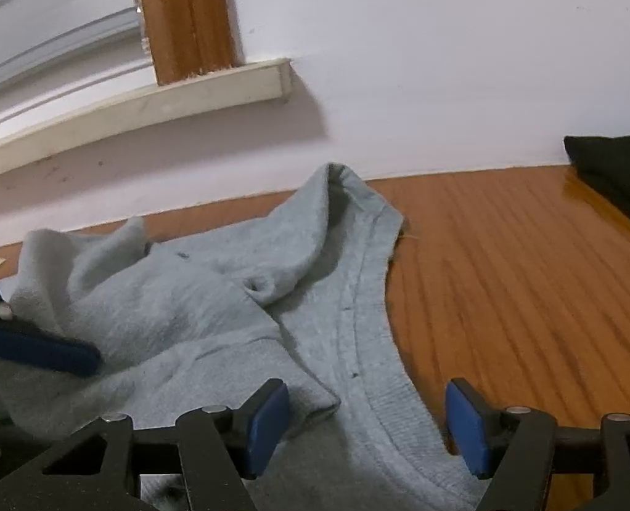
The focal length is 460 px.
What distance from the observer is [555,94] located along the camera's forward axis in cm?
34.3

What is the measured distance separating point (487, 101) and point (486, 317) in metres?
0.226

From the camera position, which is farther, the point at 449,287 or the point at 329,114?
the point at 329,114

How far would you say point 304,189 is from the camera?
311 mm

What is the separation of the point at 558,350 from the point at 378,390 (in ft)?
0.273

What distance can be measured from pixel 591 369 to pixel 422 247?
5.37 inches

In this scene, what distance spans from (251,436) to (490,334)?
13.9 centimetres

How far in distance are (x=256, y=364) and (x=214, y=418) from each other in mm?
94

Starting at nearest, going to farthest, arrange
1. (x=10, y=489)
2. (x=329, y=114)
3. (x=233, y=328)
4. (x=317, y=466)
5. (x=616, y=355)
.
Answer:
(x=10, y=489) < (x=317, y=466) < (x=616, y=355) < (x=233, y=328) < (x=329, y=114)

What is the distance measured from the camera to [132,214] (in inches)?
17.11

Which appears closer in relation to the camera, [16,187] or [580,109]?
[580,109]

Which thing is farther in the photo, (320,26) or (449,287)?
(320,26)

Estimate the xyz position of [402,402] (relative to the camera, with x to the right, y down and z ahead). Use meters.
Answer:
(0.033, 0.056, 0.167)

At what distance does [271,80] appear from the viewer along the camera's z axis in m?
0.335

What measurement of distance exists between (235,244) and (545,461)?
25.7cm

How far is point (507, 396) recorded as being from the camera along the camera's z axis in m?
0.165

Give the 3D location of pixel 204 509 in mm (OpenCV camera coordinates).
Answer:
(-19, 40, 64)

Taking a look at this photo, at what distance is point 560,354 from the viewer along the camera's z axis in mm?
177

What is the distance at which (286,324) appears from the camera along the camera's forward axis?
0.763 ft

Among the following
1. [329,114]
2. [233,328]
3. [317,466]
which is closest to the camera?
[317,466]

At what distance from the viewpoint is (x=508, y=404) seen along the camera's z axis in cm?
16.1

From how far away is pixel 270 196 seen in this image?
0.409 m

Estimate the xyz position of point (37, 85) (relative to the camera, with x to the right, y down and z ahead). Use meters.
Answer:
(-0.343, -0.209, 0.462)
